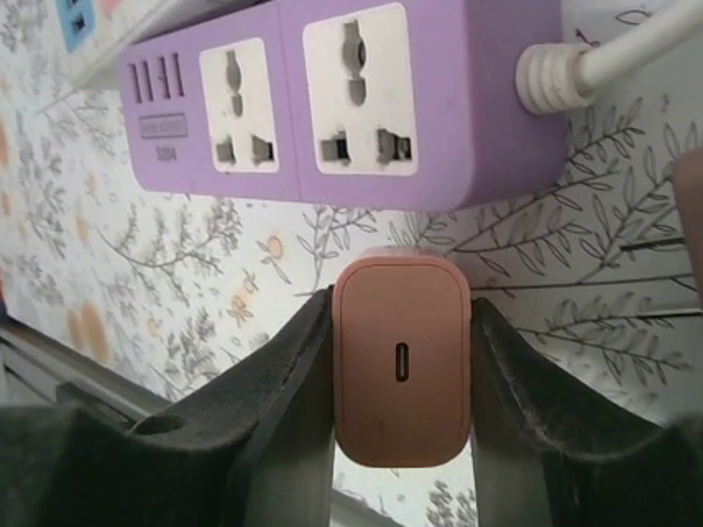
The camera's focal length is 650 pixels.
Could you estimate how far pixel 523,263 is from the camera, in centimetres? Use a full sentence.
Pixel 523,263 is at a depth of 15.0 cm.
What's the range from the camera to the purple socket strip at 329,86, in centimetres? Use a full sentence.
The camera sees the purple socket strip at 329,86 at a depth of 14.2 cm.
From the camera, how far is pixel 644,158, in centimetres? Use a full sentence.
Looking through the camera, pixel 644,158 is about 12.1 cm away.
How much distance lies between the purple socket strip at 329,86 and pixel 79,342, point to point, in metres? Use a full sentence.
The direct distance between the purple socket strip at 329,86 and pixel 79,342 works out to 0.366 m.
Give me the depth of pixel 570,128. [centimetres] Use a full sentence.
From the viewpoint of this photo, pixel 570,128 is 13.1 cm away.
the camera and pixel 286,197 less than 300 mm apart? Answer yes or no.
yes
